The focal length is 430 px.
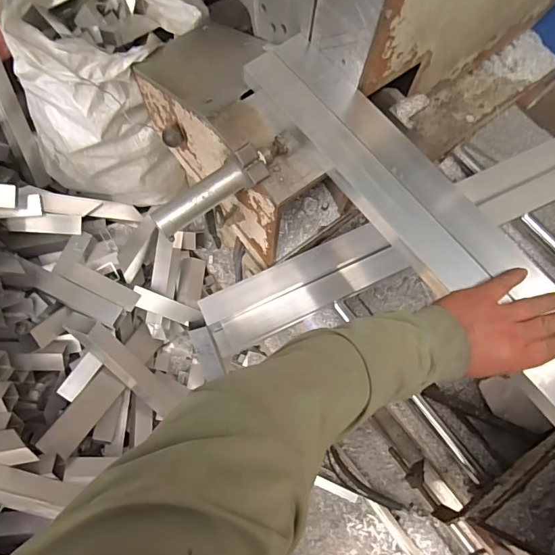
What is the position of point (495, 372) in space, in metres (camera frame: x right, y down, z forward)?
(0.226, 0.099, 0.467)

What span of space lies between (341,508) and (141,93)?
1195 millimetres

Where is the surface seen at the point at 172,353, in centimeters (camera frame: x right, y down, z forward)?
(-32.5, 23.6, 130.0)

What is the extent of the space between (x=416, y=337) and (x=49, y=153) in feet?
3.498

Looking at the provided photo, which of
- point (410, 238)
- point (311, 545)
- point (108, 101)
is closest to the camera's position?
point (410, 238)

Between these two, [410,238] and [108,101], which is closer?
[410,238]

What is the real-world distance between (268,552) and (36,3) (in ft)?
3.595

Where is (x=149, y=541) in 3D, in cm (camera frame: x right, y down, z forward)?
(-5.3, 10.8, 17.3)

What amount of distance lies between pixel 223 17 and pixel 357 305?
86.8 cm

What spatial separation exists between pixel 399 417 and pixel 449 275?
0.458 metres

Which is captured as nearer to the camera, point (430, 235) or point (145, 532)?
point (145, 532)

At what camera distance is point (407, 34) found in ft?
1.834

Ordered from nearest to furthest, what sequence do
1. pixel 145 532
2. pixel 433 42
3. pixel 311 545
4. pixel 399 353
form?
pixel 145 532, pixel 399 353, pixel 433 42, pixel 311 545

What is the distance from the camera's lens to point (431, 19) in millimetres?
567

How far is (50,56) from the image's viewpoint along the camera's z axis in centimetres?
75.7

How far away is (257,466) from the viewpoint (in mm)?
235

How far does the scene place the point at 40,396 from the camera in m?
1.137

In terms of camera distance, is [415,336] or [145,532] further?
[415,336]

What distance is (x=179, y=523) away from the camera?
19.1 centimetres

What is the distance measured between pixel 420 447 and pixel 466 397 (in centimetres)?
16.2

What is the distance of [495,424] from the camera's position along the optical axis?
2.910ft

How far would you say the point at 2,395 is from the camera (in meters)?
0.923

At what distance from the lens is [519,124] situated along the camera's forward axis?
162.3 centimetres
